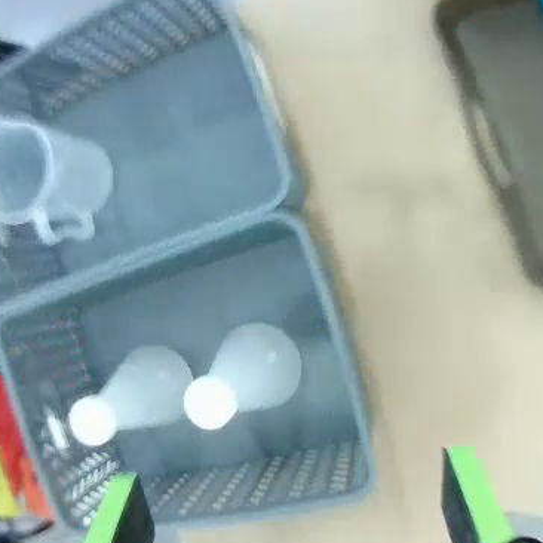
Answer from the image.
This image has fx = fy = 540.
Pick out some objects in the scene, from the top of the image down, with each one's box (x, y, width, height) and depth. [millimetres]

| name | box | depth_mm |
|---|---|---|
| white light bulb | [184, 323, 117, 107] | 447 |
| white light bulb | [68, 346, 125, 101] | 487 |

